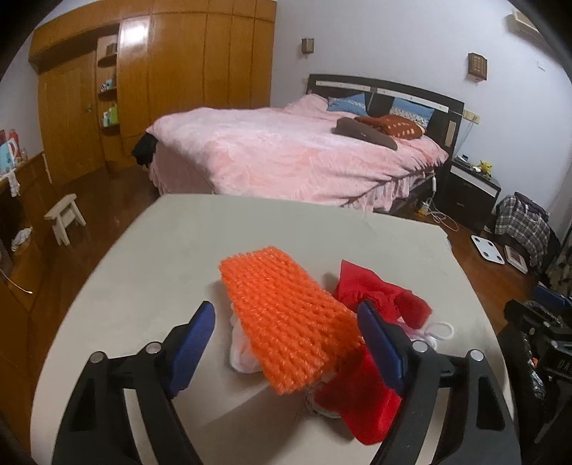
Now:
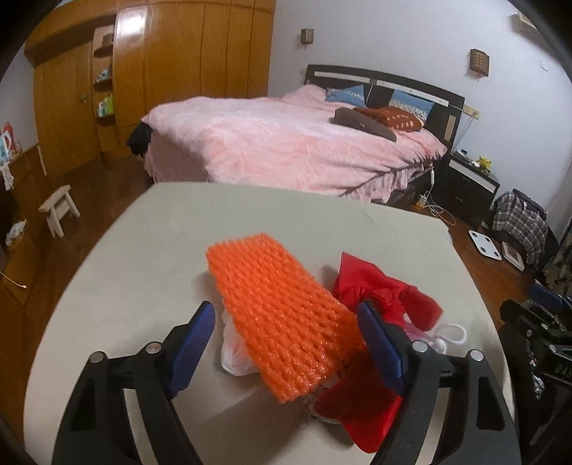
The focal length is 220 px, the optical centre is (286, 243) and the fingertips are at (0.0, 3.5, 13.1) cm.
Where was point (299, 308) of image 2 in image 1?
[300, 309]
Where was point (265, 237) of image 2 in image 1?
[273, 249]
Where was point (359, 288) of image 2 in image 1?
[357, 292]
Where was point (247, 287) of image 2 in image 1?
[254, 293]
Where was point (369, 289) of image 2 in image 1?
[366, 294]
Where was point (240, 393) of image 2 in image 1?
[246, 391]
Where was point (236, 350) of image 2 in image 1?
[244, 350]
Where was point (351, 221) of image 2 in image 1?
[352, 231]
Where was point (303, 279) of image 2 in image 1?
[306, 283]
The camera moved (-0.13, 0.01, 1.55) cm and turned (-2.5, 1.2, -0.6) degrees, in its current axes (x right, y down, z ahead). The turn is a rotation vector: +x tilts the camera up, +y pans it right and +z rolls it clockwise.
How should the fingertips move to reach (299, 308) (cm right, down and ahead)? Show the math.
Match in image 1: (300, 309)
Lens distortion: small
Without the rotation = (300, 309) rotated by (2.5, -1.2, 0.6) degrees = (295, 299)
Shift in y = 299 − 308 = -9 px, too small to triangulate
Depth by eye ≈ 13.2 cm
Right of the camera ≈ 0.9 cm
Down from the camera ≈ 4.0 cm
From the fingertips = (right, down, depth) − fingertips = (0.9, 4.0, 13.2) − (0.0, 3.5, 13.1) = (0.9, 0.5, 0.1) cm
Would the fingertips close on that exact spot? yes
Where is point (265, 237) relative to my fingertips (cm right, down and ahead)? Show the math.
Match in image 1: (273, 249)
Lens distortion: small
Without the rotation = (273, 249) rotated by (2.5, -1.2, 0.6) degrees = (268, 239)
Shift in x = 268 − 265 = 3 px, too small to triangulate
Depth by eye ≈ 19.6 cm
Right of the camera = (x − centre x) × depth / focal length = (265 − 286) × 19.6 / 220 = -1.9 cm
Down from the camera = (y − centre y) × depth / focal length = (237 − 243) × 19.6 / 220 = -0.5 cm
From the fingertips = (right, down, depth) − fingertips = (-1.9, -0.5, 19.6) − (0.0, 3.5, 13.1) = (-1.9, -4.0, 6.5) cm
Would the fingertips close on that exact spot? no
